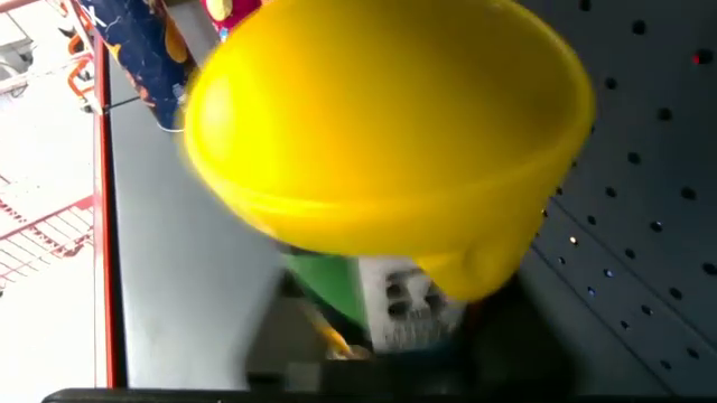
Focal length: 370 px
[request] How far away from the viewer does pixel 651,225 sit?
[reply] Its depth is about 178 mm.
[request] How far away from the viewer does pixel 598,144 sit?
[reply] Its depth is about 187 mm.
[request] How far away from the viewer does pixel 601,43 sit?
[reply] Its depth is about 165 mm.
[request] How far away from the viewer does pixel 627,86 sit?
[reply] Its depth is about 162 mm.
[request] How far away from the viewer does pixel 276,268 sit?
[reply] Its depth is about 280 mm.
